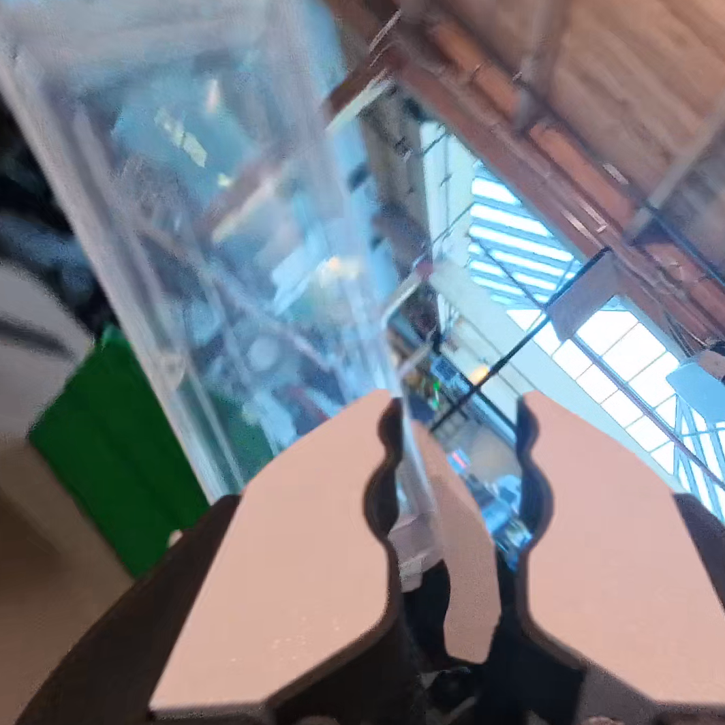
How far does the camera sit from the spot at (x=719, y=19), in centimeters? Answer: 275.3
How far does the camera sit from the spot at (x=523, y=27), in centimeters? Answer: 410.6
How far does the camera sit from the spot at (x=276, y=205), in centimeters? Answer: 15.4
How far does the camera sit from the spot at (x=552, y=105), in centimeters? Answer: 440.5
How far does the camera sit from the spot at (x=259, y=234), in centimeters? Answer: 15.5
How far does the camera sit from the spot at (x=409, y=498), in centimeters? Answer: 16.4
